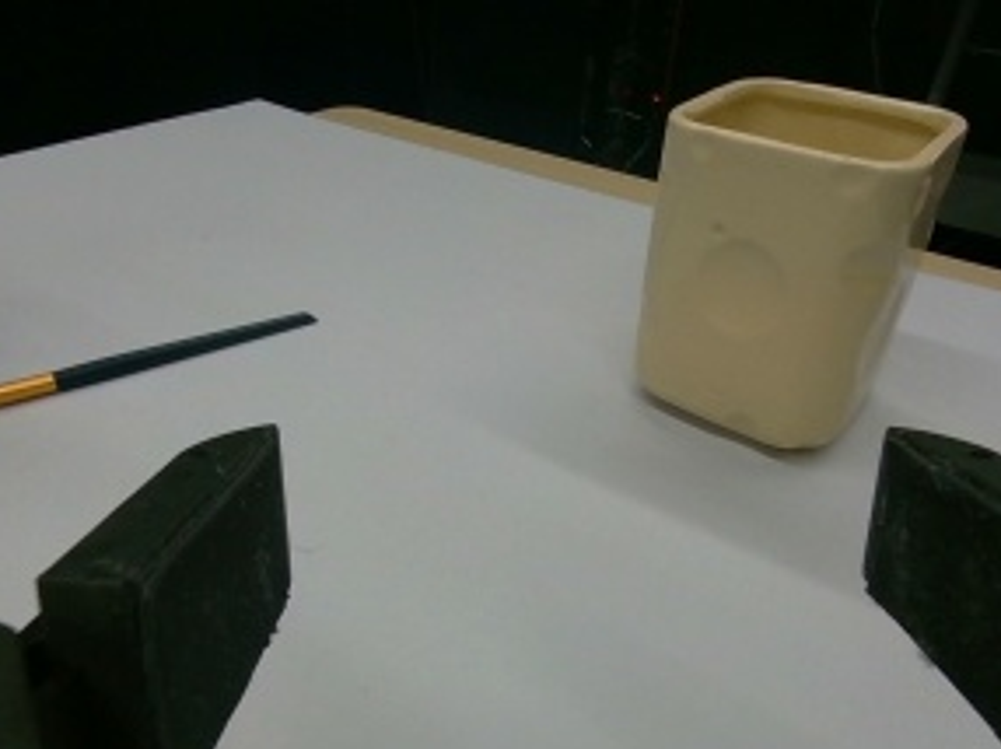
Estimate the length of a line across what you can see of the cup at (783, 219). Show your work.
True size ≈ 13.0 cm
Edge pixels: (710, 424), (831, 88)
Size in the image = √((831 − 710)² + (424 − 88)²) = 357 px
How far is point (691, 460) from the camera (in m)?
0.278
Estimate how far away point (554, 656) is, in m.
0.208
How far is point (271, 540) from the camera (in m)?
0.092
